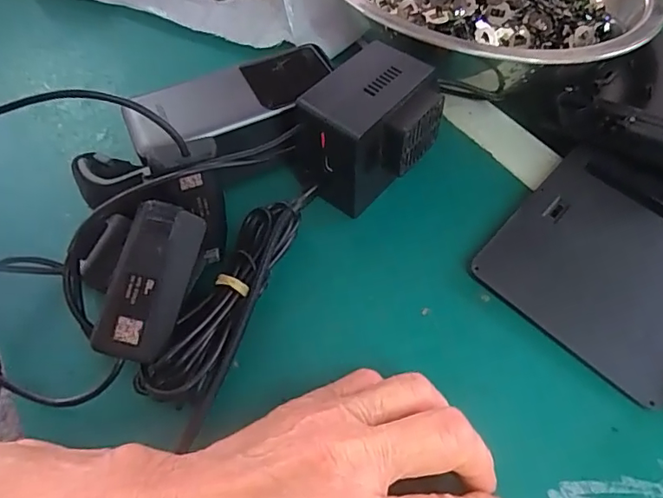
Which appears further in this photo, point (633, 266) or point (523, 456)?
point (633, 266)

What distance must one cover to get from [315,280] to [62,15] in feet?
1.185

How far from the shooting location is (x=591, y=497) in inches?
8.99

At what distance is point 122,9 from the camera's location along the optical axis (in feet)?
1.437

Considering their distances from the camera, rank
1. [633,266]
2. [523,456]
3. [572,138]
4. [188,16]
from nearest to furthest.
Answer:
[523,456] → [633,266] → [572,138] → [188,16]

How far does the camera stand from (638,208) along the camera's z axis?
292 mm

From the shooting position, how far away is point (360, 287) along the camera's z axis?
0.286 m

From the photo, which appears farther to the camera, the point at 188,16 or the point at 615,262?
the point at 188,16

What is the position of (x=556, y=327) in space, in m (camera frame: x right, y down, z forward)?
(0.118, 0.040, 0.265)

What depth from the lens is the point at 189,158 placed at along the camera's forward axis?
0.809 feet

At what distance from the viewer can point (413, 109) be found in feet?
0.864

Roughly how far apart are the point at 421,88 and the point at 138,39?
0.956 feet

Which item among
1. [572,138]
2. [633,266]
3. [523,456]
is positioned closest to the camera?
[523,456]

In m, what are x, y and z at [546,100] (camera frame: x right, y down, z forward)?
(0.147, -0.102, 0.328)

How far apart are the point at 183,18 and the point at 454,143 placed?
0.254 metres

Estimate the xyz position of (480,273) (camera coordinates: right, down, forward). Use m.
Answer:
(0.083, 0.012, 0.279)

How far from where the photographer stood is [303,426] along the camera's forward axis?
202 millimetres

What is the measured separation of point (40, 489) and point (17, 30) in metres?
0.426

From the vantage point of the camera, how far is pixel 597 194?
0.297m

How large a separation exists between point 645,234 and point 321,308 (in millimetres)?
190

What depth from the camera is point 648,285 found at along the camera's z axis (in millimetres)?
267

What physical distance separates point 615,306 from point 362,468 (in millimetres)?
166

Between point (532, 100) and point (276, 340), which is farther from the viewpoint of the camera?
point (532, 100)
